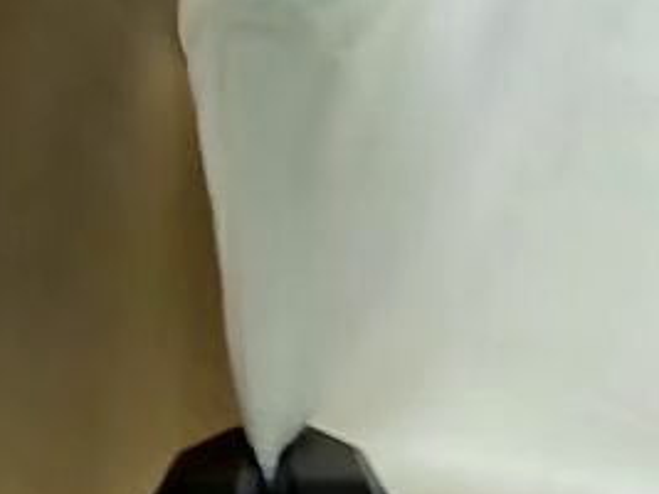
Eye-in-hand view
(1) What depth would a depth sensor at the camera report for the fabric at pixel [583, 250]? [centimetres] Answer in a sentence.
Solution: The camera depth at the fabric at pixel [583, 250] is 22.7 centimeters.
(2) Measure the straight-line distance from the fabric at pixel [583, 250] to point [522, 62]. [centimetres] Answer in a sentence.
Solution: A straight line from the fabric at pixel [583, 250] to point [522, 62] would be 5.4 centimeters long.
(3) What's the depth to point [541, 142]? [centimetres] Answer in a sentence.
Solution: The z-distance from the camera to point [541, 142] is 22.8 centimeters.
